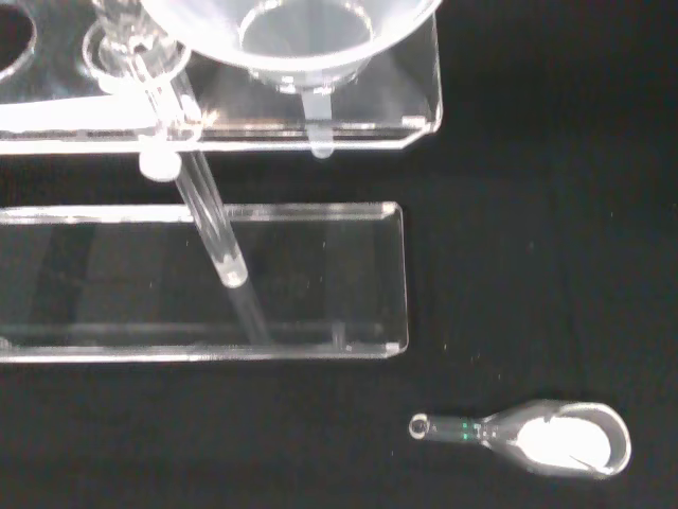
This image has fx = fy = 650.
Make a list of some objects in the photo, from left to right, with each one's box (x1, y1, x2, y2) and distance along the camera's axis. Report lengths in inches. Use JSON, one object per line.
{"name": "clear acrylic rack", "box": [0, 0, 442, 363], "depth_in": 8.2}
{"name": "clear funnel", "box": [142, 0, 442, 157], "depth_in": 8.0}
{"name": "clear funnel", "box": [409, 400, 631, 479], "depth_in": 12.8}

